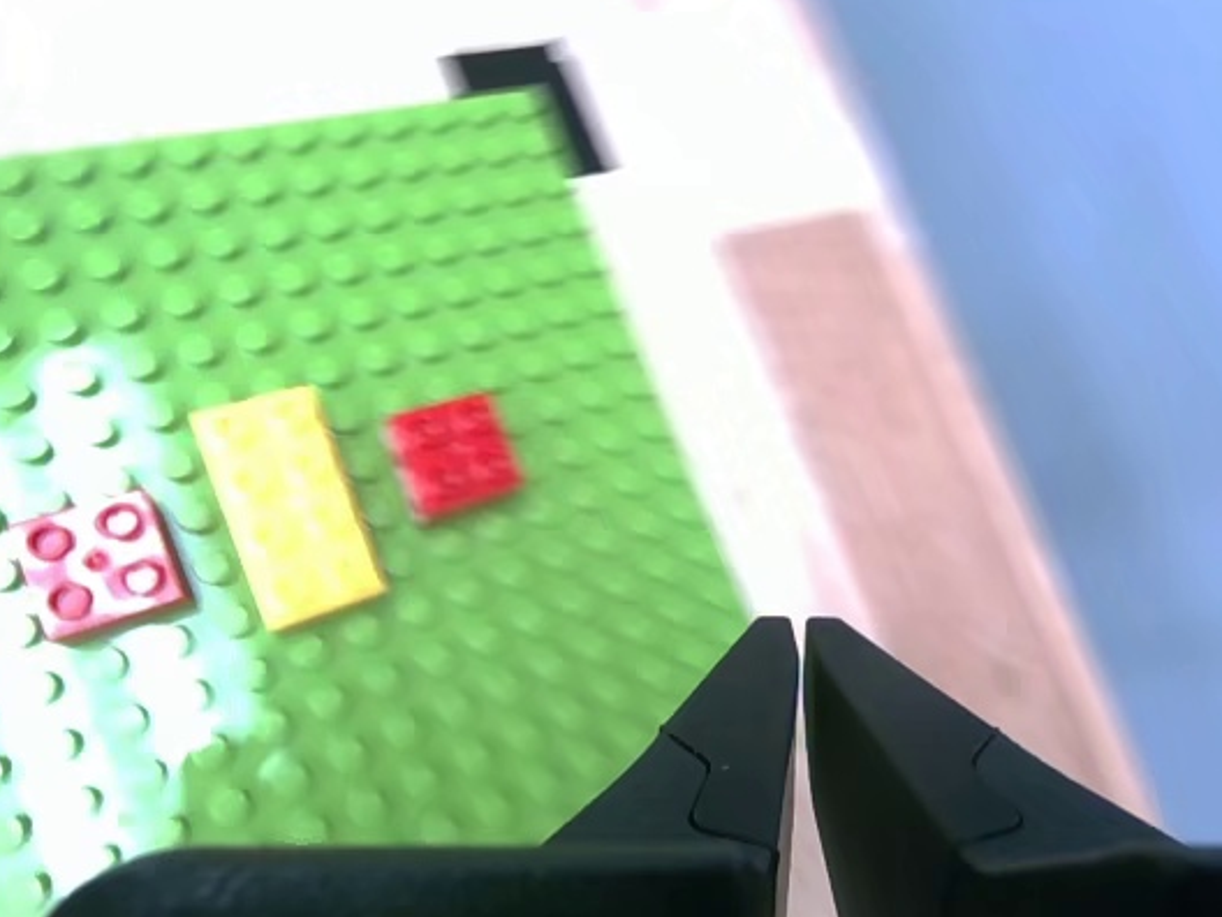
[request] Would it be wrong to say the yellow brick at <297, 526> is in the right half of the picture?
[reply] yes
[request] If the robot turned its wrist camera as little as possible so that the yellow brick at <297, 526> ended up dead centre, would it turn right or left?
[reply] left
